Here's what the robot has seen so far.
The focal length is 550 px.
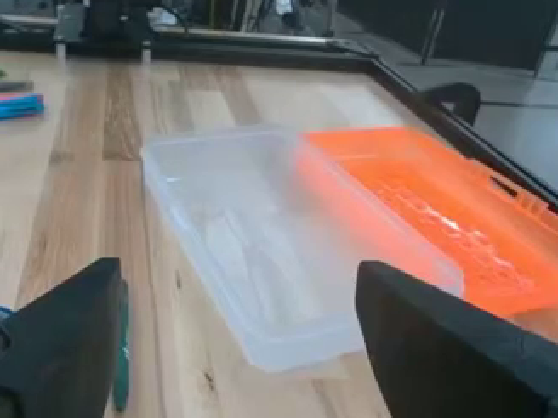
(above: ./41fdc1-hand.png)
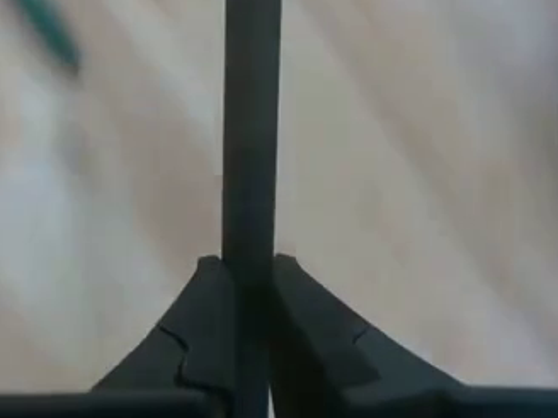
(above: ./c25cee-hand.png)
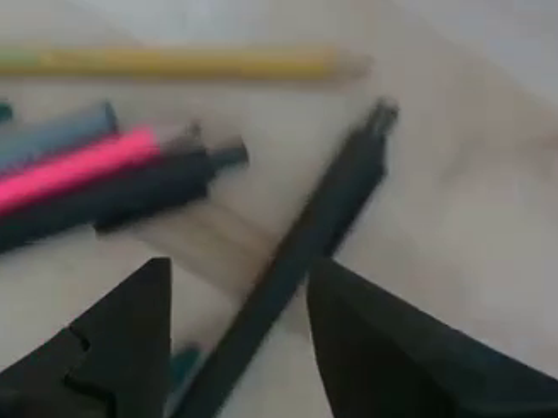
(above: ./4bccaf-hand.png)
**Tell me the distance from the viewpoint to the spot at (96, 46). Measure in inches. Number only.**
5.3

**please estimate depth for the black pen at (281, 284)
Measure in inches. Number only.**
5.6

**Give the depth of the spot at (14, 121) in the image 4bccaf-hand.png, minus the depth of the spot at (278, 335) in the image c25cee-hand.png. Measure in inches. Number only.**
2.0

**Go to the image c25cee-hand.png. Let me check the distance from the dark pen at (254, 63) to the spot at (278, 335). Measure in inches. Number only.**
1.8

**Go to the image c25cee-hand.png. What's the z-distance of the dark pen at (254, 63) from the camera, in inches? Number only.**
3.7

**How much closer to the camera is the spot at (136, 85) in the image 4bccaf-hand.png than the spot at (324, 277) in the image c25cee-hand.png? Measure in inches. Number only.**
2.8

